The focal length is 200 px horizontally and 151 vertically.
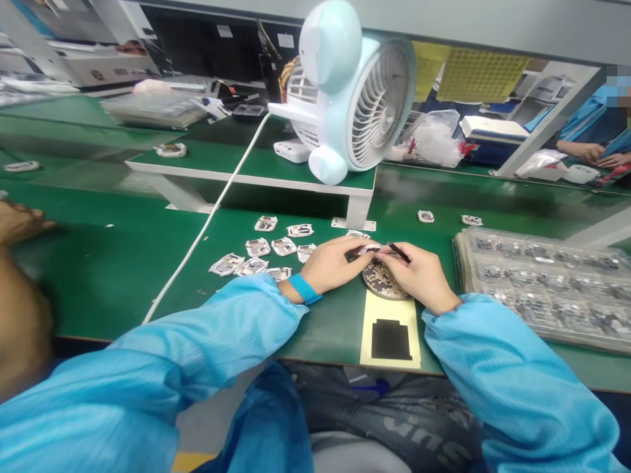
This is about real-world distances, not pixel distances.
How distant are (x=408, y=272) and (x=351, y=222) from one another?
19.4 centimetres

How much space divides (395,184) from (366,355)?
714 mm

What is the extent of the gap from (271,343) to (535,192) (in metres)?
1.057

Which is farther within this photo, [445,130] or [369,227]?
[445,130]

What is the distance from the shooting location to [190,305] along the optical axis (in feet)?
1.243

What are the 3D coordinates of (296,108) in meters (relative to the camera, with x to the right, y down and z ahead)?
(-0.022, -0.207, 0.259)

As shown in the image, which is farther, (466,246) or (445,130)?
(445,130)

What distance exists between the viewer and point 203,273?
1.284ft

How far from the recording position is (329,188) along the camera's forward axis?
0.338m

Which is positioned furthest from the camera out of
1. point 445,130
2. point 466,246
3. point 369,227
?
point 445,130

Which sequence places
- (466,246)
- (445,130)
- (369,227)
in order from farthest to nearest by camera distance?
1. (445,130)
2. (369,227)
3. (466,246)

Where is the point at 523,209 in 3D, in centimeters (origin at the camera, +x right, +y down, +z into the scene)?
(88.8, -15.5, 69.7)

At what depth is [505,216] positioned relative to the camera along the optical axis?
2.401ft

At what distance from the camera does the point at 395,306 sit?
1.030ft

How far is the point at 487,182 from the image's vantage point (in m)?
0.635

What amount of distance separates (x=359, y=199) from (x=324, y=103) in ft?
0.599

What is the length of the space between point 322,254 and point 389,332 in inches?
7.31

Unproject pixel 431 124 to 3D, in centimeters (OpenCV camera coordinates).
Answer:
(36.4, -47.3, 57.6)

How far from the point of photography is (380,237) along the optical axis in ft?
2.779

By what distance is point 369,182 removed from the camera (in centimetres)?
34.5

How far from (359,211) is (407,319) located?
261mm

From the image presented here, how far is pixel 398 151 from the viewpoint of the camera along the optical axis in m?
0.663
